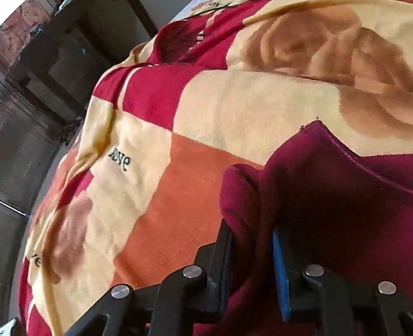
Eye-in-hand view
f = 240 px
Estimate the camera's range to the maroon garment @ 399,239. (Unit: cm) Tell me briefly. The maroon garment @ 399,239 is at a depth of 9.2 cm.
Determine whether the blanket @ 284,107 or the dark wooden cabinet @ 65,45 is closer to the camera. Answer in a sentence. The blanket @ 284,107 and the dark wooden cabinet @ 65,45 differ in depth, and the closer of them is the blanket.
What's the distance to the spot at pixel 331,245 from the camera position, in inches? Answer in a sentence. In this image, the depth of the spot at pixel 331,245 is roughly 4.4 in.
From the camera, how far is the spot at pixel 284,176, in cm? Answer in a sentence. The camera sees the spot at pixel 284,176 at a depth of 11.6 cm.
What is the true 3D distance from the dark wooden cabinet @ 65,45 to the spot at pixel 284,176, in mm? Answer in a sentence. Between the dark wooden cabinet @ 65,45 and the spot at pixel 284,176, the distance is 2148 mm.
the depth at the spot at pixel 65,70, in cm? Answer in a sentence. The camera is separated from the spot at pixel 65,70 by 162.4 cm.
